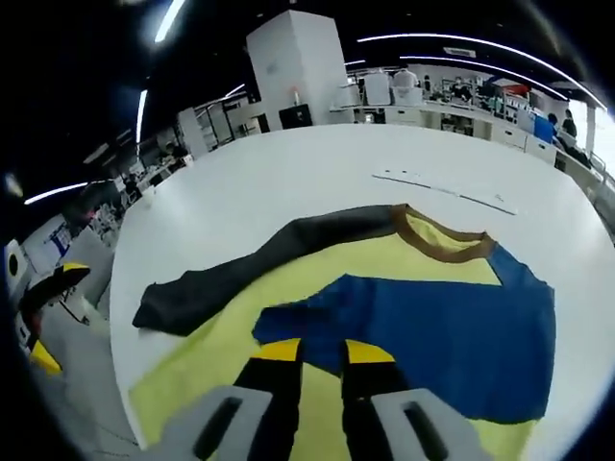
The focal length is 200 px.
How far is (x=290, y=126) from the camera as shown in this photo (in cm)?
232.5

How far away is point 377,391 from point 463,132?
182.76 inches

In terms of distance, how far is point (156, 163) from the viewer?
3826mm

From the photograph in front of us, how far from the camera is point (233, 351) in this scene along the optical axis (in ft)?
0.50

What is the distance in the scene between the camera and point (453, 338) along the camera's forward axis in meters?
0.12

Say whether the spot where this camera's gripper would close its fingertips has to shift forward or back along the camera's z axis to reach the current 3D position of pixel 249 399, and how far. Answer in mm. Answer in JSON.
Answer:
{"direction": "back", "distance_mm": 75}

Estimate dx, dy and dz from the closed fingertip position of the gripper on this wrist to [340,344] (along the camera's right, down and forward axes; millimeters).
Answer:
(6, 19, 12)

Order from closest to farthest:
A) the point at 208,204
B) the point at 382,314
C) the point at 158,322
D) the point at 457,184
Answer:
the point at 382,314
the point at 158,322
the point at 457,184
the point at 208,204

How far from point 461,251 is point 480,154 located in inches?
17.78

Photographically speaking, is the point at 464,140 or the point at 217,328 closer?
the point at 217,328

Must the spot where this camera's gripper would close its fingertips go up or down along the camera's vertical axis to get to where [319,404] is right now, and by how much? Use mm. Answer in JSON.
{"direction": "down", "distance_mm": 58}

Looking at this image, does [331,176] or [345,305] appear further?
[331,176]

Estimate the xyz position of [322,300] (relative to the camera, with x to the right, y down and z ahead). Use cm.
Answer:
(0.5, 4.9, 17.6)

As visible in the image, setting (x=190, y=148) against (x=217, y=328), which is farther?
(x=190, y=148)

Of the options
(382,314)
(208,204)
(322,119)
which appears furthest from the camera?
(322,119)

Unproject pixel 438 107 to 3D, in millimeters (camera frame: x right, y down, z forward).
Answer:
(1402, -1605, 1619)

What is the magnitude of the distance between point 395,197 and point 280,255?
204mm

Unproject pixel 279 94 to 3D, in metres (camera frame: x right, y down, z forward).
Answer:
(-0.534, -2.113, 2.218)

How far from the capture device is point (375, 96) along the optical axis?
171.6cm

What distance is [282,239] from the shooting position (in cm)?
22.6

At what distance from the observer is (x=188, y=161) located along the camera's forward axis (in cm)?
117.1

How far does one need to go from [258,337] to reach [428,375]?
0.14 metres

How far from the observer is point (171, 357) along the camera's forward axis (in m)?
0.16

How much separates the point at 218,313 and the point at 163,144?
6.54 m

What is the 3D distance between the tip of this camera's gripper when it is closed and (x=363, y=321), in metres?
0.04

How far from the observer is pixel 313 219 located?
23.9 cm

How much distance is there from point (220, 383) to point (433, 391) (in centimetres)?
17.0
